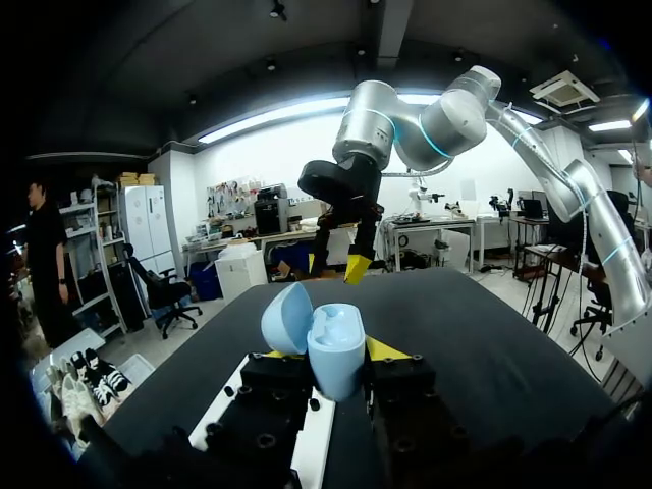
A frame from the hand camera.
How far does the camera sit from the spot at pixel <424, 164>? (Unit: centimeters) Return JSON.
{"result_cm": 34.2}
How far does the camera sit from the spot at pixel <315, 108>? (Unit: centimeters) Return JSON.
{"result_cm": 240.3}
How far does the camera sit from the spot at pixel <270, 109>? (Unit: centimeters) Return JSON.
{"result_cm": 240.5}
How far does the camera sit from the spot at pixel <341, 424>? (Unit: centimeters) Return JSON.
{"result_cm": 18.4}
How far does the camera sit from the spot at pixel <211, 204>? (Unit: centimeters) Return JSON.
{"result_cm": 319.6}
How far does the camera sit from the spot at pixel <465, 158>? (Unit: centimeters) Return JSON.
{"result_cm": 261.3}
